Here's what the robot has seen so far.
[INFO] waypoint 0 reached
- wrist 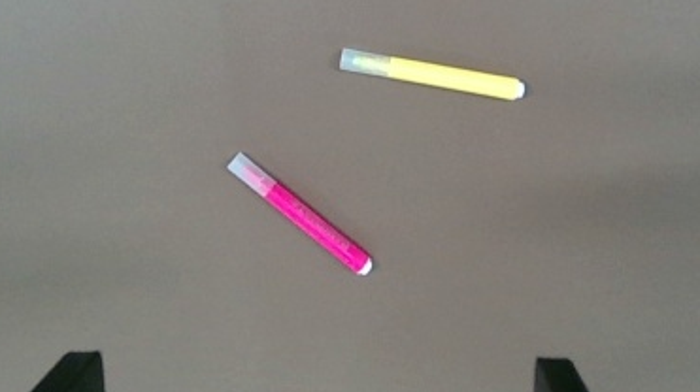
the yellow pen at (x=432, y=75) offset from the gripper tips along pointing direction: 36.6 centimetres.
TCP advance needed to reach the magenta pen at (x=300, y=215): 37.8 centimetres.
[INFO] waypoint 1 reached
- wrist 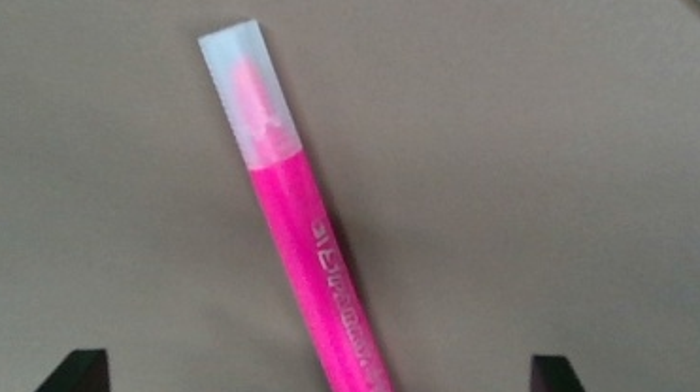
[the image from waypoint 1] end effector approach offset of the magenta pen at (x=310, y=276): 2.4 centimetres.
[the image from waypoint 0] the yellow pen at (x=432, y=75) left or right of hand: Right.
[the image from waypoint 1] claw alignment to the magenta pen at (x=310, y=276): Left by 0.6 centimetres, up by 1.5 centimetres.
